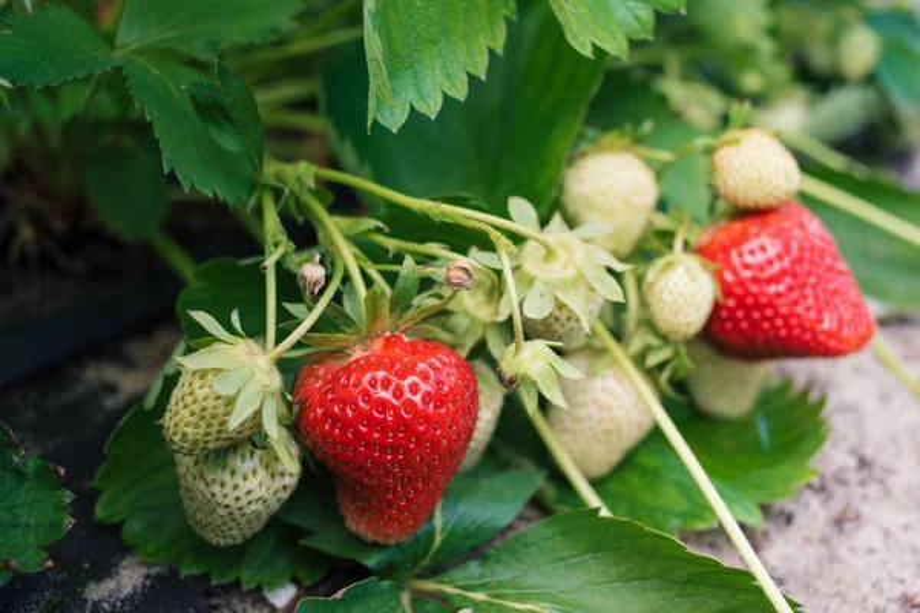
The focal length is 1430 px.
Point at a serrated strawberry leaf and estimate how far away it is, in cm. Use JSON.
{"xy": [724, 457], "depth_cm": 35.6}
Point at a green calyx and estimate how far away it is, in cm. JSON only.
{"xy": [244, 380], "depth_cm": 27.3}
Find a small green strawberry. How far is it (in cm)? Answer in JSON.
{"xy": [223, 394], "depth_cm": 27.1}
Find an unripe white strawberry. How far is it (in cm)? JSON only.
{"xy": [598, 416], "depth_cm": 33.9}
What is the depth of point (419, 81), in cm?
30.9
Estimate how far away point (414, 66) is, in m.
0.308
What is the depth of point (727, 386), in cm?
36.0
